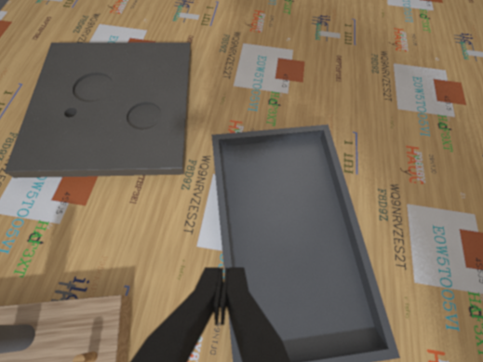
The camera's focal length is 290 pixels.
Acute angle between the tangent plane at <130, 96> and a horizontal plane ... 0 deg
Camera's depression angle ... 64 deg
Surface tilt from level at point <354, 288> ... 0 deg
